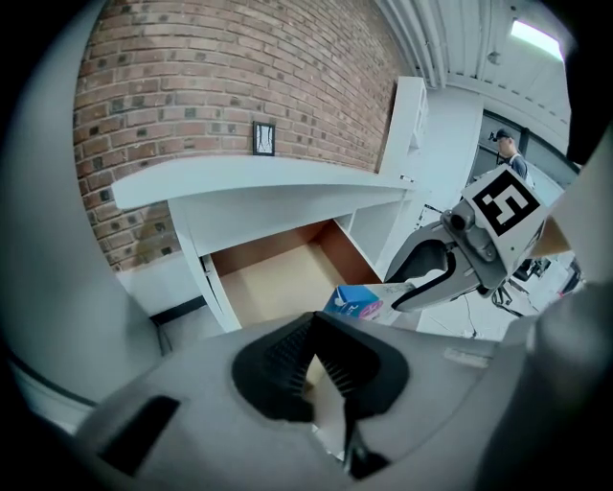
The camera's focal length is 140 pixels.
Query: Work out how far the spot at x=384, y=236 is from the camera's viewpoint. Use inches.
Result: 31.0 inches
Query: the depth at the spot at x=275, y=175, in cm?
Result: 8.9 centimetres
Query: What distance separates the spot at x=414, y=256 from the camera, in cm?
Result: 17.1 centimetres
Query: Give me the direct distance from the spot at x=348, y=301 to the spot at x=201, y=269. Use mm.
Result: 159 millimetres
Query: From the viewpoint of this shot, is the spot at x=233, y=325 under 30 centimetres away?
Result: yes
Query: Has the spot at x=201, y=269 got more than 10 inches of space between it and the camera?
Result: no
